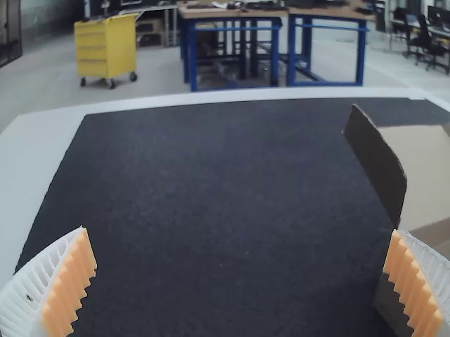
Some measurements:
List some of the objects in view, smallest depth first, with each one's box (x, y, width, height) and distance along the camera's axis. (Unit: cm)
1. cardboard box: [344, 105, 106, 232]; 36.9 cm
2. blue workbench: [179, 6, 107, 85]; 283.7 cm
3. yellow tool cabinet: [75, 14, 62, 75]; 390.0 cm
4. blue workbench: [286, 7, 82, 79]; 396.4 cm
5. black office chair: [418, 14, 32, 60]; 592.2 cm
6. black computer monitor: [428, 6, 12, 19]; 613.3 cm
7. black office chair: [403, 15, 20, 48]; 619.5 cm
8. cardboard box: [136, 18, 26, 16]; 644.9 cm
9. cardboard box: [138, 31, 27, 16]; 661.1 cm
10. black office chair: [392, 7, 16, 32]; 717.9 cm

